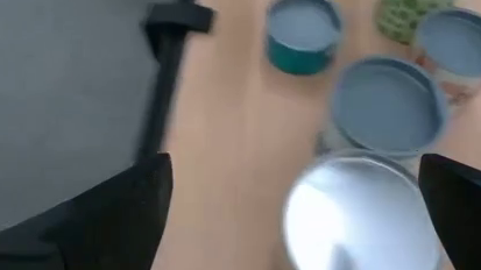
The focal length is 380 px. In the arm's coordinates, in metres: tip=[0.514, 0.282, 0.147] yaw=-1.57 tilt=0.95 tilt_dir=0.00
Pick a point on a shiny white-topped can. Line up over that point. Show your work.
Shiny white-topped can: pixel (362, 228)
Going straight down, the gripper lands at: (292, 225)
Offset right in the picture ≈ 0.029 m
Offset up in the picture ≈ -0.001 m
Picture right, in the arm's axes = (cos(yaw), sin(yaw)) = (cos(-1.57), sin(-1.57)) = (0.001, -1.000)
Picture up, in the arm's axes = (-sin(yaw), cos(yaw)) = (1.000, 0.001)
Move = offset right * picture right + offset up * picture up = 0.029 * (0.001, -1.000) + (-0.001) * (1.000, 0.001) = (-0.001, -0.029) m
Goal = tip + move = (0.514, 0.282) + (-0.001, -0.029) = (0.513, 0.253) m
Distance to move = sqrt((-0.001)^2 + (-0.029)^2) = 0.029 m
Lined up before moving (within 0.02 m)? 0.029 >= 0.02, so no
